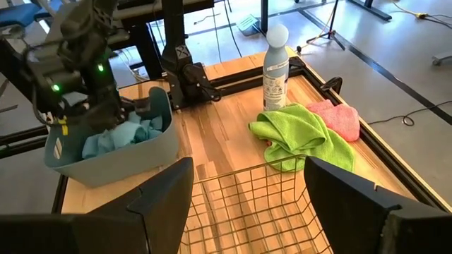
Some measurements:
Input: Pushing the pink cloth seen at [340, 116] from its right side in the image, would it travel toward the edge or the middle of the photo?
Output: the middle
Input: Suppose the image is mirrored so that its top and bottom trade places. Is the pink cloth seen at [340, 116] then on the right or left side?
Output: right
